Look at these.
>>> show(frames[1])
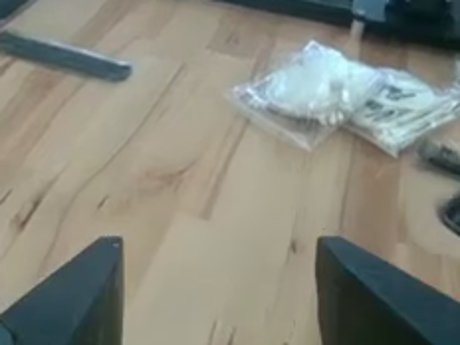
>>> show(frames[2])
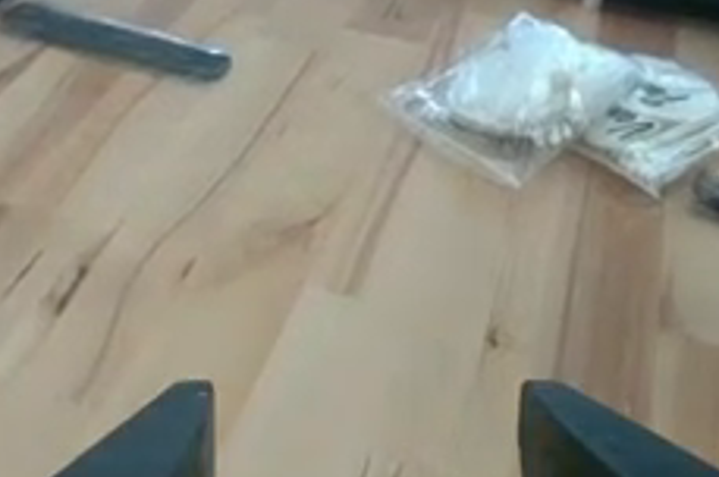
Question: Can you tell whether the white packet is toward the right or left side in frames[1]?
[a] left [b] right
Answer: b

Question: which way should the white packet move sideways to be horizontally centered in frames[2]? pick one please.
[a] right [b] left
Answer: b

